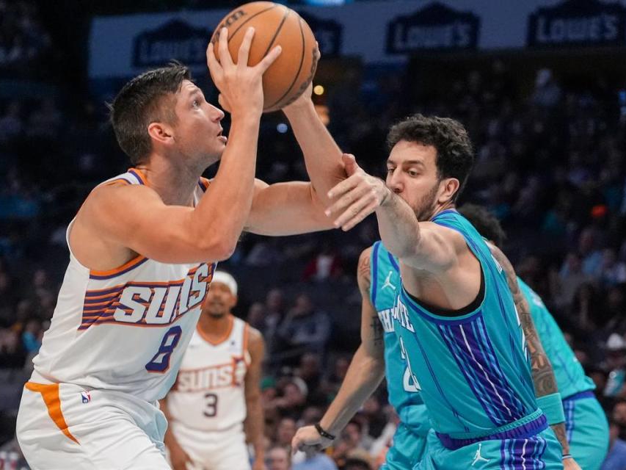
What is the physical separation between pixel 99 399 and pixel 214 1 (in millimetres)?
16694

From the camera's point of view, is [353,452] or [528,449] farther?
[353,452]

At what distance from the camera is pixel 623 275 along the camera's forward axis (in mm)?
10897

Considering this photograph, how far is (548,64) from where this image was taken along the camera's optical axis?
60.2 ft

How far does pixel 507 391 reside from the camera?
3671 mm

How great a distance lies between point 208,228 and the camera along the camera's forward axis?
3.06 metres

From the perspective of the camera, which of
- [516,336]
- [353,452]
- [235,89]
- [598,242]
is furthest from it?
[598,242]

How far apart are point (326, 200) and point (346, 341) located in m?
8.29

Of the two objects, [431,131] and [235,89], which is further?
[431,131]

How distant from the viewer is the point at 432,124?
3.96 m

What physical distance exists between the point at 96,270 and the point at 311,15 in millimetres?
14883

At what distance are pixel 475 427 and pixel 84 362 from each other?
4.84ft

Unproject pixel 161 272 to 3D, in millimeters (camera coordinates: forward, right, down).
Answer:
(3478, -538, 134)

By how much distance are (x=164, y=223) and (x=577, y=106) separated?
11.6 m

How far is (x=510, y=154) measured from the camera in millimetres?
14107

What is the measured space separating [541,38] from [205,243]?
1311cm

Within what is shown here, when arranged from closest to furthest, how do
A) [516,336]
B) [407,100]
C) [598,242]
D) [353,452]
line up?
[516,336] → [353,452] → [598,242] → [407,100]

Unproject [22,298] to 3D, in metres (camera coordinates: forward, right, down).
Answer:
(15.60, -4.62, 1.01)

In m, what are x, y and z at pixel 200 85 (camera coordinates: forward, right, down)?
(18.15, -2.07, -2.76)

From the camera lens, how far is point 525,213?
13021 mm

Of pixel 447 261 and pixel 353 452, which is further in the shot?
pixel 353 452

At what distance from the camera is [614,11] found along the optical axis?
14.3 meters

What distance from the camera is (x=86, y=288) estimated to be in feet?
11.4
